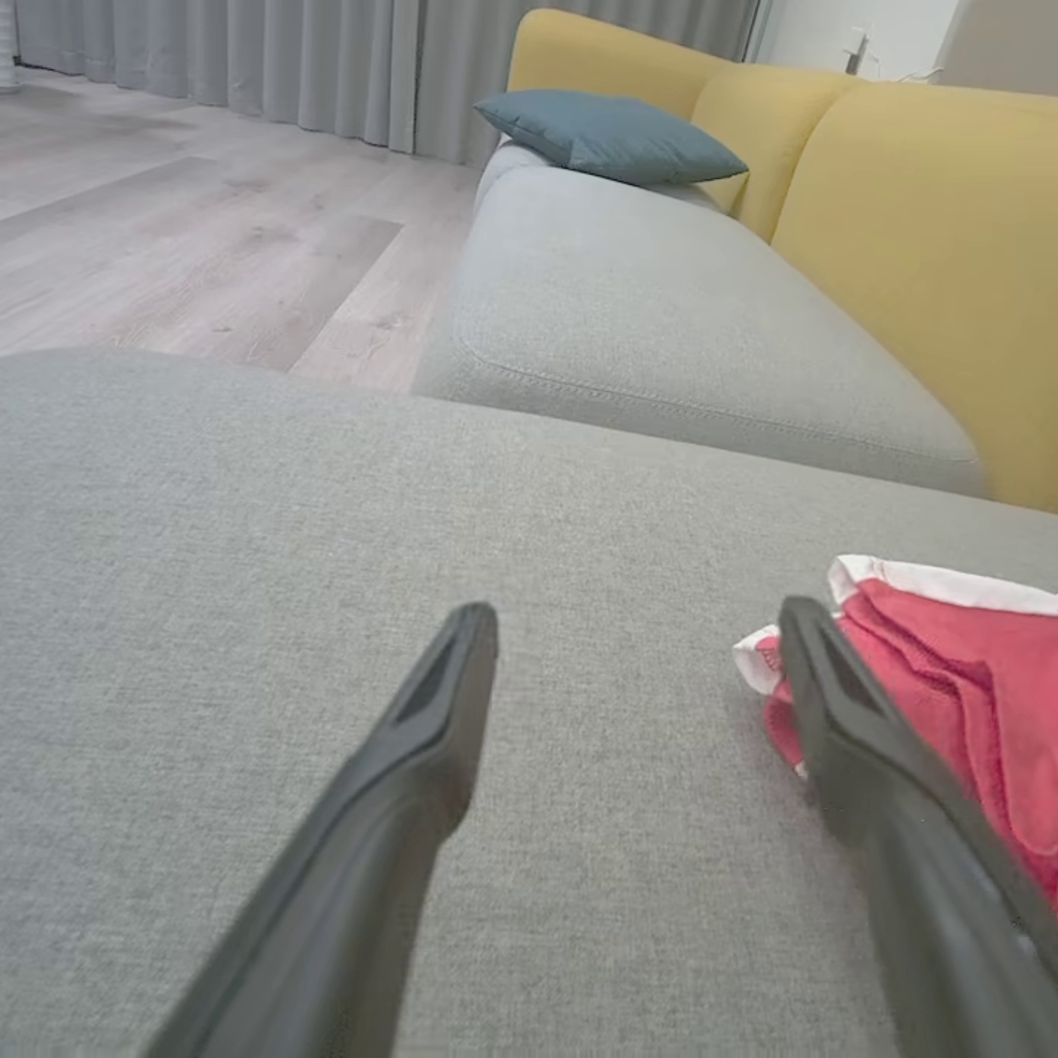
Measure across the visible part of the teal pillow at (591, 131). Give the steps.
Actual size ~ 66.5 cm
Edge pixels: (477, 106), (746, 166)
Apparent size = sqrt((746 - 477)**2 + (166 - 106)**2) = 276 px
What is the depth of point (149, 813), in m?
0.182
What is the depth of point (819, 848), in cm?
22.1
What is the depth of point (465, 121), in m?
3.310
